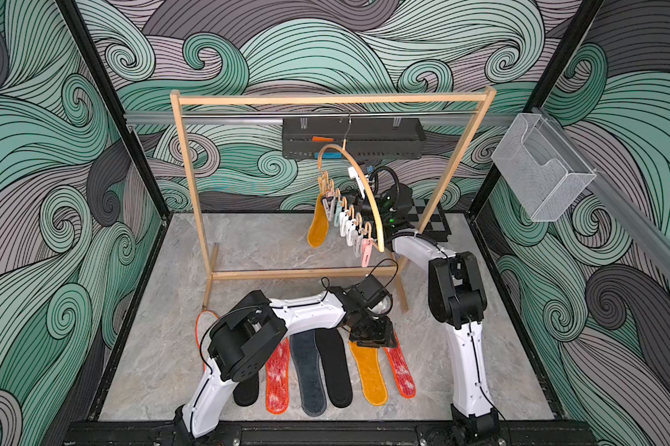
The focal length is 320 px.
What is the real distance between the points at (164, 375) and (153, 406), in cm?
7.6
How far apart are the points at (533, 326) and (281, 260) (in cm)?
78.9
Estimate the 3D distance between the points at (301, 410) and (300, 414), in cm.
1.0
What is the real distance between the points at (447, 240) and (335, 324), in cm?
67.6
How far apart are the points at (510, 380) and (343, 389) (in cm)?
43.6
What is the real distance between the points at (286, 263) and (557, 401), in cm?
83.8
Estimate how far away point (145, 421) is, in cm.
78.8
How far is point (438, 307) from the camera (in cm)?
63.5
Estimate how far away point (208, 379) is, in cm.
56.7
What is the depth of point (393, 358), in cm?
84.8
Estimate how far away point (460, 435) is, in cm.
65.1
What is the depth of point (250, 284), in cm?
103.4
